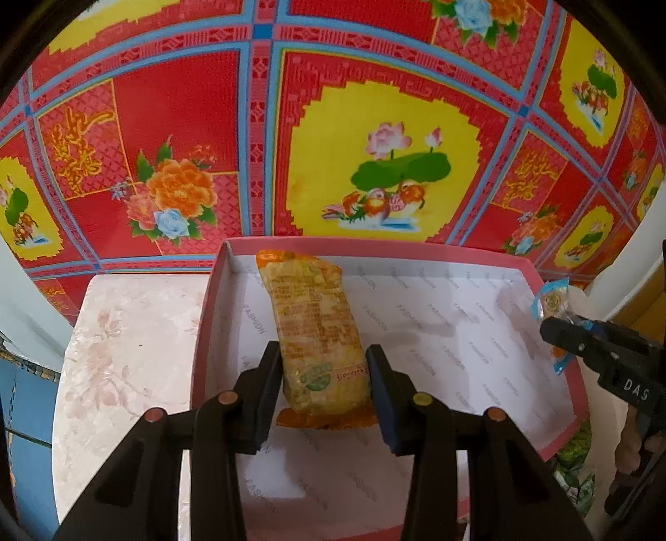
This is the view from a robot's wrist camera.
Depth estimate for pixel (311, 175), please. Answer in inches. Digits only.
5.1
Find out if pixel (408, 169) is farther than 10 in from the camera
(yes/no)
No
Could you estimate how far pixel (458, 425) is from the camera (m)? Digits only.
0.066
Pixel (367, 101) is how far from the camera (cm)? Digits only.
9.7
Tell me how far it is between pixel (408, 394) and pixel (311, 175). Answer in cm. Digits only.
11.5
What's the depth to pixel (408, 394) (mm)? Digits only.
81
